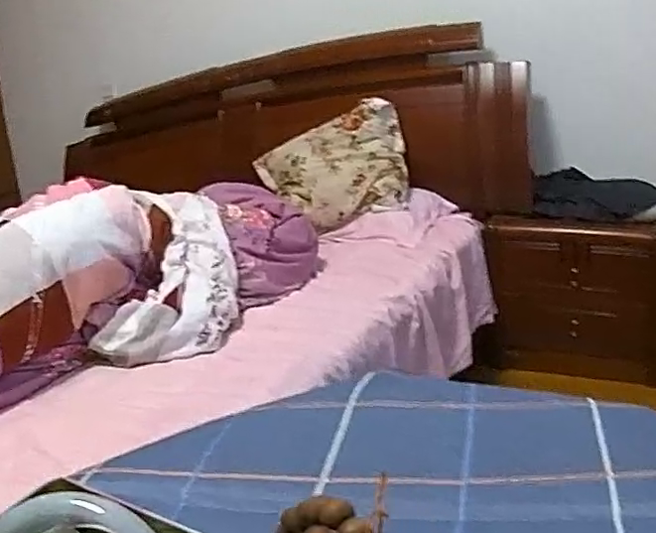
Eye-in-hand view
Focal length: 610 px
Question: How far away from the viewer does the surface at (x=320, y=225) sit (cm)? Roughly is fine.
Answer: around 178 cm

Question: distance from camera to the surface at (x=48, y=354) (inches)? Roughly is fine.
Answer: around 41 in

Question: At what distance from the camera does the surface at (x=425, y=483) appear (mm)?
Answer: around 362 mm

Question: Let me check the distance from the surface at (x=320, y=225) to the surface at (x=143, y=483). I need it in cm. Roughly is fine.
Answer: around 141 cm

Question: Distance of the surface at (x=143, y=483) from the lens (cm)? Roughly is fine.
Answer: around 40 cm

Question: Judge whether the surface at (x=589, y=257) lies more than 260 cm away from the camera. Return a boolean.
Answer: false

